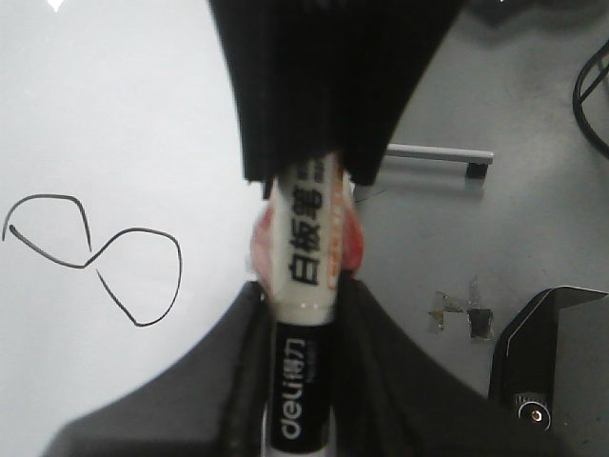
- How far is the spot at 95,220 from where the picture was taken? Answer in centimeters. Digits only.
= 33.3
- The spot at 165,327 closer than the spot at 474,362? (yes/no)
= yes
- Measure the straight-line distance from the spot at 594,288 to the spot at 474,362. Answer in centimeters. Digits only.
= 31.0
- Calculate the distance from the spot at 165,327 to the spot at 461,319. Answer in centimeters. Digits only.
= 86.7
- what is distance between the spot at 95,220 and the spot at 102,21
Answer in centimeters. Digits only.
= 15.0
